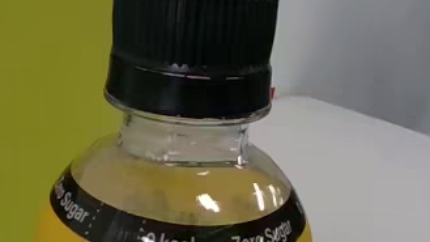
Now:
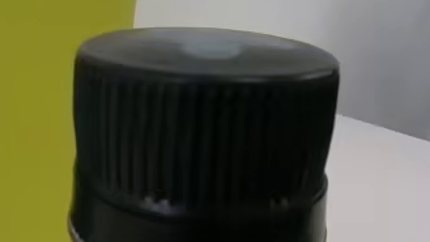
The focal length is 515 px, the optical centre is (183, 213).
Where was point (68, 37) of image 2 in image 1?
[86, 9]
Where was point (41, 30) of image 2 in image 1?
[62, 2]
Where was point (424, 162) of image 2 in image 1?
[406, 146]
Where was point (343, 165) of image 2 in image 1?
[330, 146]
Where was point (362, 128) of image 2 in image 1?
[350, 115]
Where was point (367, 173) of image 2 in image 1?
[353, 154]
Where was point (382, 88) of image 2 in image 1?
[371, 79]
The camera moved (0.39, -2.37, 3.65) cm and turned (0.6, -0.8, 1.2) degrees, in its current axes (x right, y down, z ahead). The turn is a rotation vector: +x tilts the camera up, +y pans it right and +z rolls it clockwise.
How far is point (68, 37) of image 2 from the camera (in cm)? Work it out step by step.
Match in image 1: (86, 9)
Lens distortion: small
With the camera's turn undone = (86, 9) rotated by (-0.6, 0.8, -1.2) degrees = (90, 18)
Disparity in x = 90 - 68 = 22 px
Pixels from centre = 90 - 183 = -93 px
Depth = (focal length × move right - pixels from centre × move ahead) / disparity = (515 × 0.39 - (-93) × 3.65) / 22 = (200.85 - (-339.45)) / 22 = 540.3 / 22 = 24.6 cm
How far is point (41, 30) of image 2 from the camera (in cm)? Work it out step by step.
Match in image 1: (62, 2)
Lens distortion: small
With the camera's turn undone = (62, 2) rotated by (-0.6, 0.8, -1.2) degrees = (66, 11)
Disparity in x = 66 - 41 = 25 px
Pixels from centre = 66 - 183 = -117 px
Depth = (focal length × move right - pixels from centre × move ahead) / disparity = (515 × 0.39 - (-117) × 3.65) / 25 = (200.85 - (-427.05)) / 25 = 627.9 / 25 = 25.1 cm
